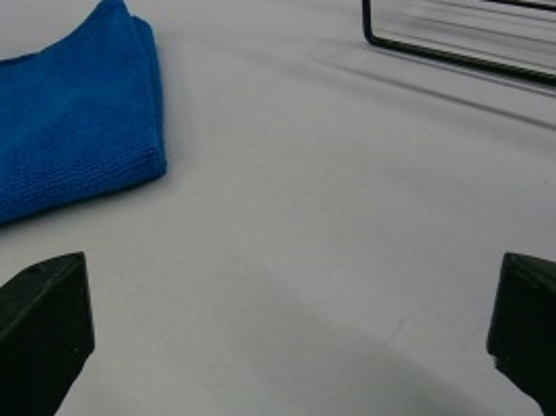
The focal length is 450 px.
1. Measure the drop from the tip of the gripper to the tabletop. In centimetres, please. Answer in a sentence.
The tips are 4.5 centimetres up.
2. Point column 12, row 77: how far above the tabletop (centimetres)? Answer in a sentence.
It's 1.6 centimetres up.
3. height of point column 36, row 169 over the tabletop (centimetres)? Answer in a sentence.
Its height is 1.8 centimetres.
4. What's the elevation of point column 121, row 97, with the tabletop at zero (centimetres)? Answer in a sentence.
It's 1.6 centimetres up.
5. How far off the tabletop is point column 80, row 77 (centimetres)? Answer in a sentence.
Its height is 1.6 centimetres.
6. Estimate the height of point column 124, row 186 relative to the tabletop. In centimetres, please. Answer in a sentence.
It's 0.0 centimetres up.
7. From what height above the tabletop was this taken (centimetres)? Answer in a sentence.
The camera is at 13.7 centimetres.
